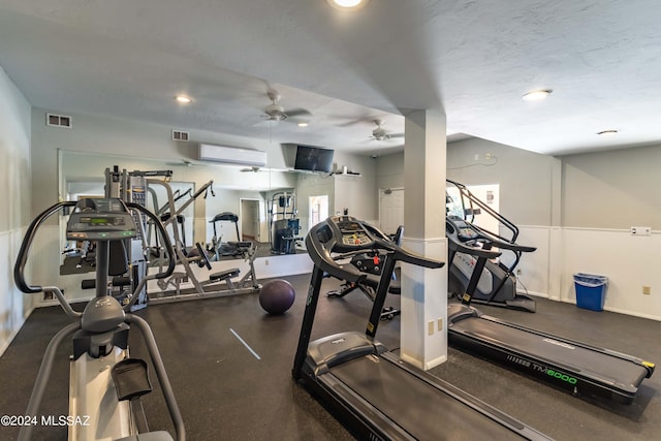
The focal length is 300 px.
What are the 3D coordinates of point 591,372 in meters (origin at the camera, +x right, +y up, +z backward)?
(2.07, -1.20, -2.39)

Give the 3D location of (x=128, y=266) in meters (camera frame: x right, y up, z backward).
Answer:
(-2.70, -0.62, -4.02)

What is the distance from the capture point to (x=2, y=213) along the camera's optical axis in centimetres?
309

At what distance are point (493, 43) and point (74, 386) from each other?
9.84ft

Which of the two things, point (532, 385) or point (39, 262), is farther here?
point (39, 262)

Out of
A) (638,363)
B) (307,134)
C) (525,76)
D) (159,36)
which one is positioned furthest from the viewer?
(307,134)

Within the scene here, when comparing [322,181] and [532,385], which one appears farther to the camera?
[322,181]

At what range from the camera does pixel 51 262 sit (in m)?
4.49

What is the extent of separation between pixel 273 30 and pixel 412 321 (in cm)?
249

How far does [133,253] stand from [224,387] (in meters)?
2.82

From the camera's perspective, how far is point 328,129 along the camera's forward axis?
5.28 metres

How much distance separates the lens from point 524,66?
6.53ft

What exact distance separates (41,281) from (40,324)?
3.33ft

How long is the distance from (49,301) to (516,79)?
20.7 feet

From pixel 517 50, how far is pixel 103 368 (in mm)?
3015

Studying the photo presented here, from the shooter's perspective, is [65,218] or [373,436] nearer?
[373,436]

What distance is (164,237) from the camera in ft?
5.89

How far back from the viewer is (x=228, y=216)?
5953 mm

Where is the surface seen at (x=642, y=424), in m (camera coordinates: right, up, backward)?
(2.16, -1.42, -2.09)

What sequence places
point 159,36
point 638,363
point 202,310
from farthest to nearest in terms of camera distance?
1. point 202,310
2. point 638,363
3. point 159,36

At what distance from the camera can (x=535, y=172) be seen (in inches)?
201

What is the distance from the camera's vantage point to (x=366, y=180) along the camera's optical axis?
7848 mm

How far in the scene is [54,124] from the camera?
14.5ft
